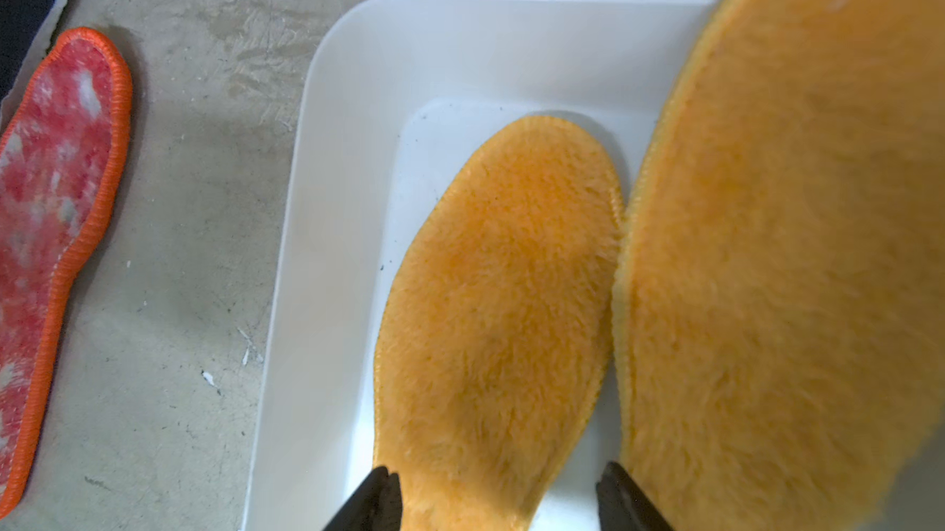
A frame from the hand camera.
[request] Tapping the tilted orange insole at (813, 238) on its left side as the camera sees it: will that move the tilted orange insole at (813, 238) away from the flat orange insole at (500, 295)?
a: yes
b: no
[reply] a
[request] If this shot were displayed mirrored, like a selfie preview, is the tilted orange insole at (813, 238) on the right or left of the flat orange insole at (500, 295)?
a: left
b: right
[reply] a
